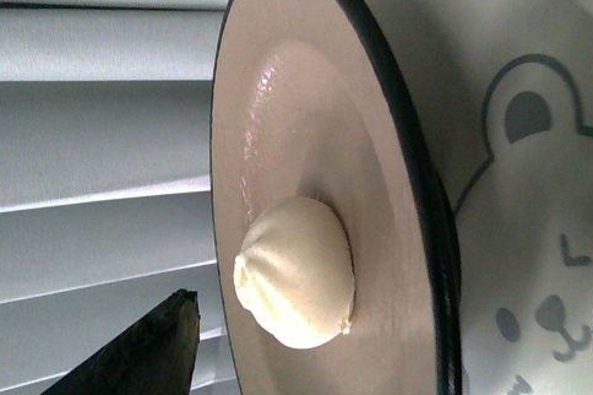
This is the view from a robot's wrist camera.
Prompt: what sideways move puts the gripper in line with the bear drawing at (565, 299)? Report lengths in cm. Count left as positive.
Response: -4.8

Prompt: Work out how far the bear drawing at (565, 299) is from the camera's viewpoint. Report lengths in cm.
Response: 12.2

